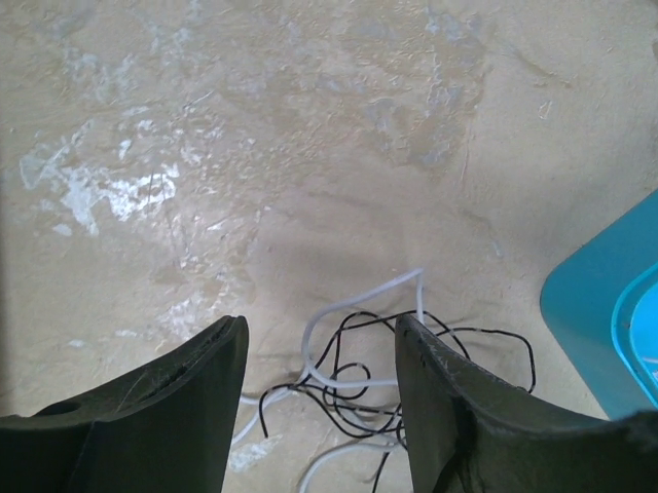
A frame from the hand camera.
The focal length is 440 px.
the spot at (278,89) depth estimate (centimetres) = 20.6
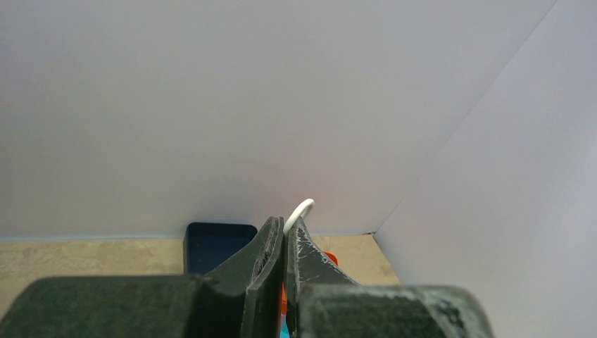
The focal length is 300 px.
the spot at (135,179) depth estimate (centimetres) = 62.5
